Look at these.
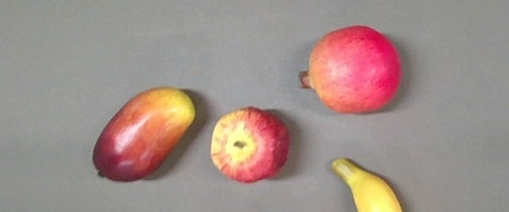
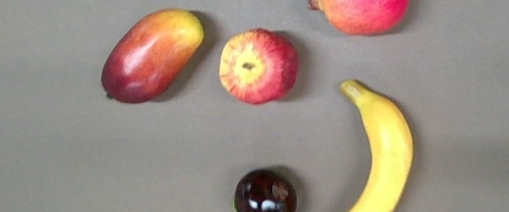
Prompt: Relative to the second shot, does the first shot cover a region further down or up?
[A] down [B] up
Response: [B] up

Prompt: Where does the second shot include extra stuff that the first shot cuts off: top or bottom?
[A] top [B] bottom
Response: [B] bottom

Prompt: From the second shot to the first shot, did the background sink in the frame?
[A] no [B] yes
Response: [B] yes

